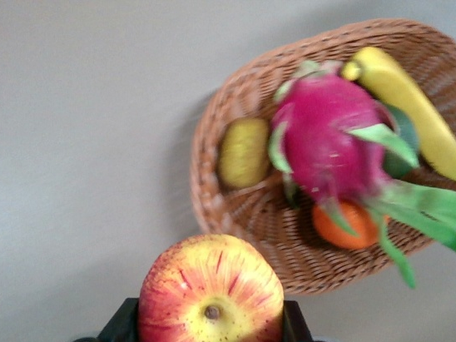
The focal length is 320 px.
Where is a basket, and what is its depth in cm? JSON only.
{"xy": [255, 214], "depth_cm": 34.7}
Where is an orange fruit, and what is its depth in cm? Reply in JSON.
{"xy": [355, 214], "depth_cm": 30.9}
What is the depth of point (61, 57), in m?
0.31
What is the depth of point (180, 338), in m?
0.13
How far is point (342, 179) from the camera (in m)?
0.28
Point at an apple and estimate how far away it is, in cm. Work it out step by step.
Position in the image: (210, 303)
Edge pixels: (139, 312), (281, 319)
Span in pixels = √((281 − 139)² + (319 − 312)²) = 142 px
Real span ≈ 6.1 cm
Depth = focal length × real span ÷ span in pixels = 320 × 6.1 ÷ 142 = 13.7 cm
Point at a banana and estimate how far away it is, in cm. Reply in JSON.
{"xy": [372, 66], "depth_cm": 31.7}
